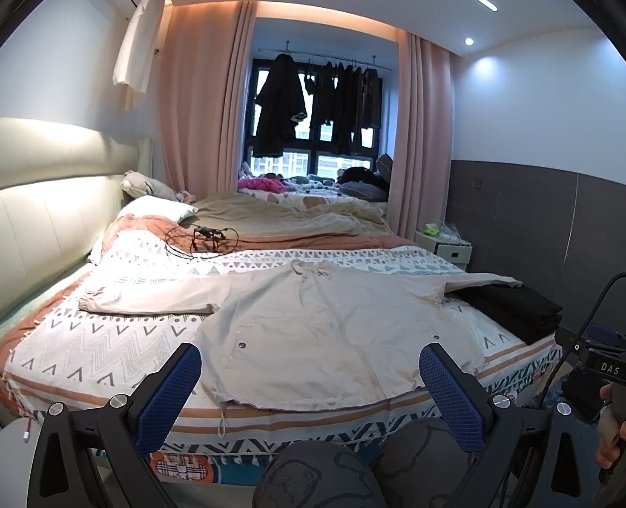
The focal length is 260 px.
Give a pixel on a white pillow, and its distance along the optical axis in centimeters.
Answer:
(157, 209), 119.7 centimeters

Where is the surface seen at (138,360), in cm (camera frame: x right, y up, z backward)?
(-35.1, -20.9, -41.0)

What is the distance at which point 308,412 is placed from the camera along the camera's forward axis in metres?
0.371

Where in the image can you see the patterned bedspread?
(106, 338)

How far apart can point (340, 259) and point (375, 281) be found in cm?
27.7

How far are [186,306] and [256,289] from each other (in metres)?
0.225

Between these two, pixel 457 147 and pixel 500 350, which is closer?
pixel 500 350

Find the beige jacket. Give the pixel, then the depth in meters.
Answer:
(306, 326), 0.614 meters

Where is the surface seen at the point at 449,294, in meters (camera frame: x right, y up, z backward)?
(0.502, -0.142, -0.864)

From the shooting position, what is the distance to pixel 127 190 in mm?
1235

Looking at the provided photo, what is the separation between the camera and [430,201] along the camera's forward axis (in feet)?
7.168

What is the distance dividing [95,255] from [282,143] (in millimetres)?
1873

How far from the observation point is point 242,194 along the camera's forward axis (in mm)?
1897

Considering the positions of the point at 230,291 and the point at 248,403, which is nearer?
the point at 248,403

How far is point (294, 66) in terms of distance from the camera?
6.802 feet

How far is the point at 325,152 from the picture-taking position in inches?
114.93

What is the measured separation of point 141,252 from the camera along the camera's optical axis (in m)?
0.942

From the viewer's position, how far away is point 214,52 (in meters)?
1.493

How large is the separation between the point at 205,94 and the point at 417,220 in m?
2.044

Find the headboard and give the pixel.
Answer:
(30, 228)

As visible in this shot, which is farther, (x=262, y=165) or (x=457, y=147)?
(x=262, y=165)
